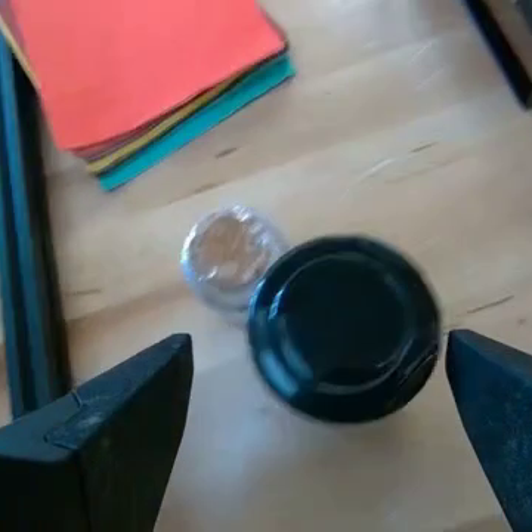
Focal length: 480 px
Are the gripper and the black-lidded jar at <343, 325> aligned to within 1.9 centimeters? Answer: yes
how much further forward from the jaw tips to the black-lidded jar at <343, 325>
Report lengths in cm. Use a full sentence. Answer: Along the tool axis, the black-lidded jar at <343, 325> sits beyond the tool tip by 0.5 centimeters.
